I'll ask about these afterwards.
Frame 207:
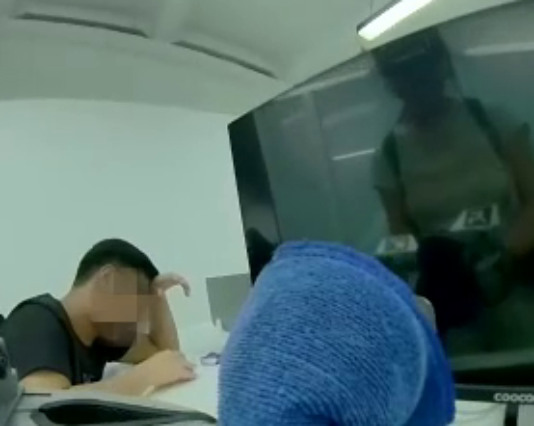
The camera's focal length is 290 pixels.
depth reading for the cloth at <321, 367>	2.7 inches
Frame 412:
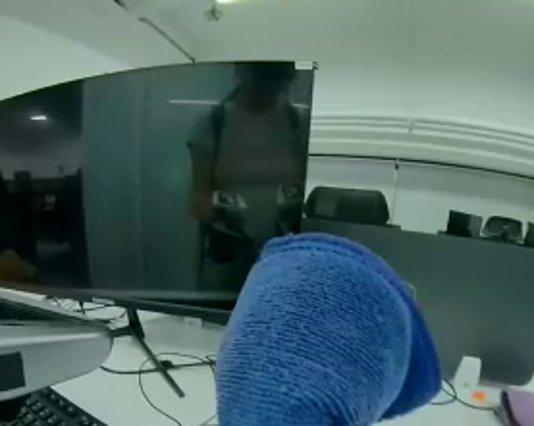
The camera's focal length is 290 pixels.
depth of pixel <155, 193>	16.2 inches
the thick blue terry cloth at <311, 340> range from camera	3.0 inches
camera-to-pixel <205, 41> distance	149.6 inches
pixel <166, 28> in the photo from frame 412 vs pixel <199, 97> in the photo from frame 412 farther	pixel <166, 28> in the photo from frame 412
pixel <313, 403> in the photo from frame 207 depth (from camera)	2.5 inches
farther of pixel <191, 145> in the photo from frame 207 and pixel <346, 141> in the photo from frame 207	pixel <191, 145> in the photo from frame 207
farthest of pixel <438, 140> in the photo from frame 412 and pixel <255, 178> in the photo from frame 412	pixel <438, 140> in the photo from frame 412
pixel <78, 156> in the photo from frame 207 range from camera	74.9 inches
